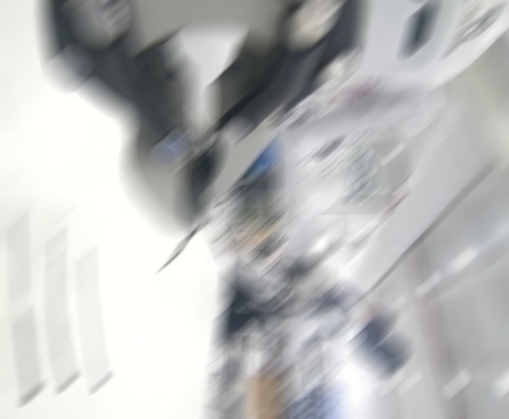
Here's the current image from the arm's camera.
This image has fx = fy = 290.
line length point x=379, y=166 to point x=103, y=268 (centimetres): 618.4
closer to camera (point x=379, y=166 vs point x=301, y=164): point x=301, y=164
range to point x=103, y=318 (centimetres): 23.5
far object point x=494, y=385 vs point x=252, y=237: point x=494, y=385
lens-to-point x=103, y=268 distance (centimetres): 23.4
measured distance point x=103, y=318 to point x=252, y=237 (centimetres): 300.8
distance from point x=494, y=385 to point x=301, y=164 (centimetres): 479.2
